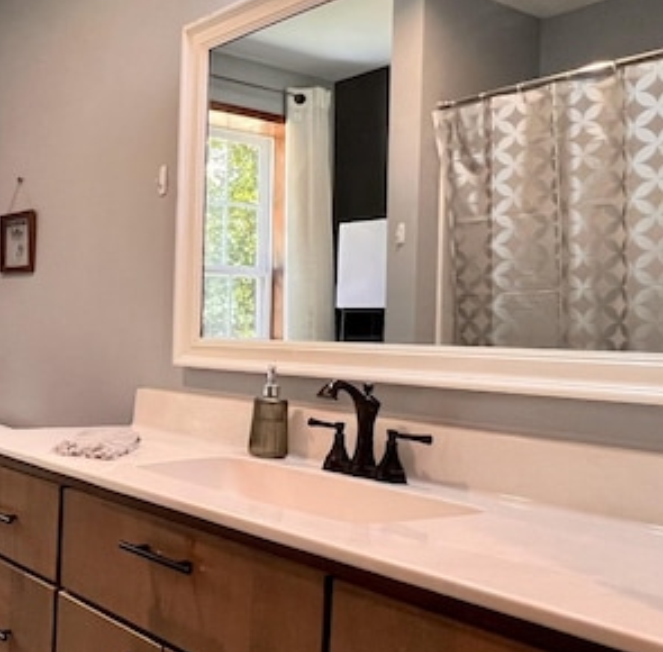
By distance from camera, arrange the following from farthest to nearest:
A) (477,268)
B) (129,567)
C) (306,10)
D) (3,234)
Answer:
(3,234) → (306,10) → (477,268) → (129,567)

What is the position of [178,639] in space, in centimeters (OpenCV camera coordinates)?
(-23, 48, 121)

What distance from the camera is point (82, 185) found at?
2511 mm

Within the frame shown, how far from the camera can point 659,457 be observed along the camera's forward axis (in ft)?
4.16

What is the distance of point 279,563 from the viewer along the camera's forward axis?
3.51 ft

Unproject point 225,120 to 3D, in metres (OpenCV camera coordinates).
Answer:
(-0.27, -0.51, 2.02)

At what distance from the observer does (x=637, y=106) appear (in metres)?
1.35

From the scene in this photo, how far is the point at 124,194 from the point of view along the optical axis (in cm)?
234

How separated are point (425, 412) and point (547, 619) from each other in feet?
2.61

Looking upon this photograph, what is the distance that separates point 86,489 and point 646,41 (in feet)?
3.80

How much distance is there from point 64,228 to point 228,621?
1.77 metres

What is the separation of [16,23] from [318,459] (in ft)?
6.89

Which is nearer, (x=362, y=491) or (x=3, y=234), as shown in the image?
(x=362, y=491)

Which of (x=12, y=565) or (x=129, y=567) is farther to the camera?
(x=12, y=565)

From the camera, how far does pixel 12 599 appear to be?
1.59 m

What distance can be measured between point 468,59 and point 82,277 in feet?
4.67

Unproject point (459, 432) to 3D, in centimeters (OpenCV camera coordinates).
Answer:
(22, 19, 151)

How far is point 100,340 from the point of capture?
241cm

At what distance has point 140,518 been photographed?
129 centimetres

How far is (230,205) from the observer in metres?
2.00

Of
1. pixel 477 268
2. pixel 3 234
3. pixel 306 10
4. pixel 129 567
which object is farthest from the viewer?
pixel 3 234

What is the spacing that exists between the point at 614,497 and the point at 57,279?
189 centimetres

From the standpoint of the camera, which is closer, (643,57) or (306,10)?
(643,57)
